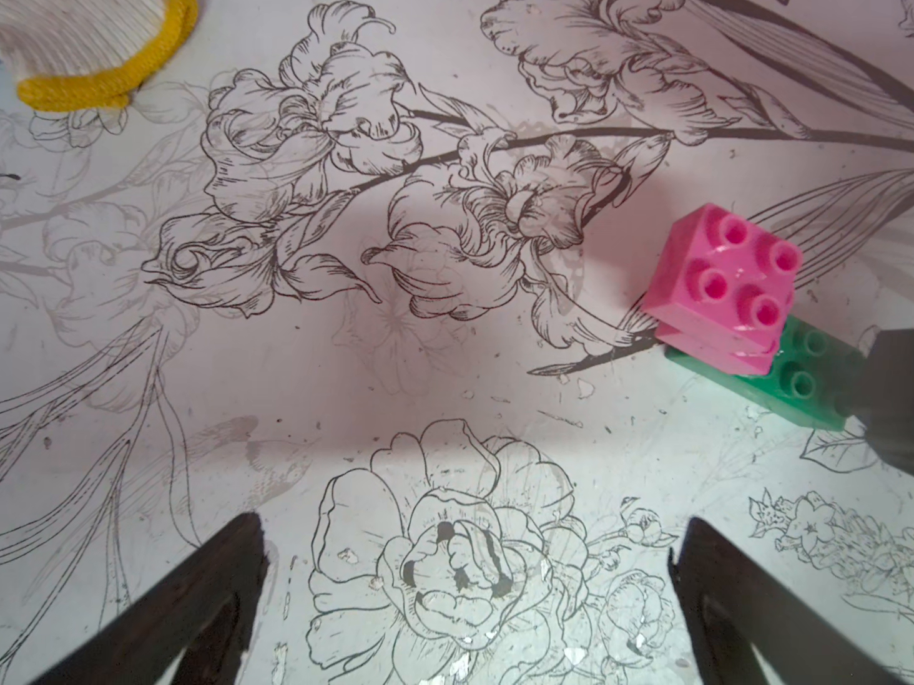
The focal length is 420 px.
How far to the side of the end effector does the yellow cuff located at 94,90 lie? Tell me briefly.
Probably 14.4cm to the left.
How far is the limp white ribbed knit glove located at 61,5 from the fingertips, broken down into sideways, up-down and forward-back? Tell me briefly.
Shift 16.3cm to the left, 11.2cm up and 13.6cm forward.
Shift the hand to face the pink brick located at 735,364: how much over and up or down? Tell me briefly.
8.7cm to the right and 0.8cm up, roughly.
What's the z-distance of the green brick located at 806,387 from the camera? Tell me briefly.
15.7cm from the camera.
How far do I shift left or right to line up with the green brick located at 806,387? Tell me briefly.
That's 12.5cm to the right.
How far to go forward till I'm level with the pink brick located at 735,364? Tell me briefly.
About 5.3cm.
What is the remaining forward travel for the fingers to reach the yellow cuff located at 94,90? Tell me briefly.
11.4cm forward.
